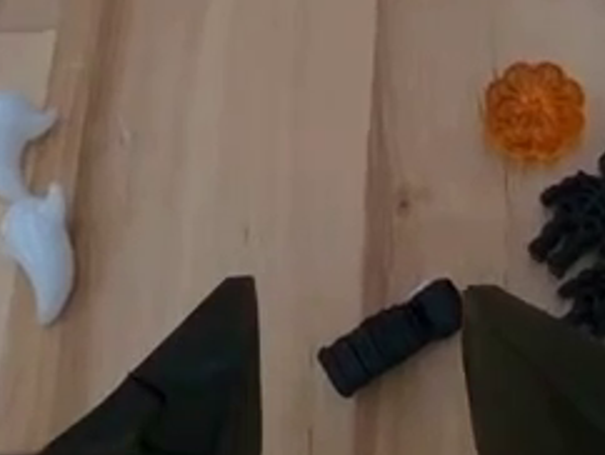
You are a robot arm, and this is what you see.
- Left or right: which way does the orange bead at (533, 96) travel to reach the small white ghost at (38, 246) in this shot?
= left
- In terms of width, is the orange bead larger than 0.9 cm? Write 1 for yes and 0 for no.
= 1
- On the screen, to get to the small white ghost, which vertical direction does the orange bead need to take?
= down
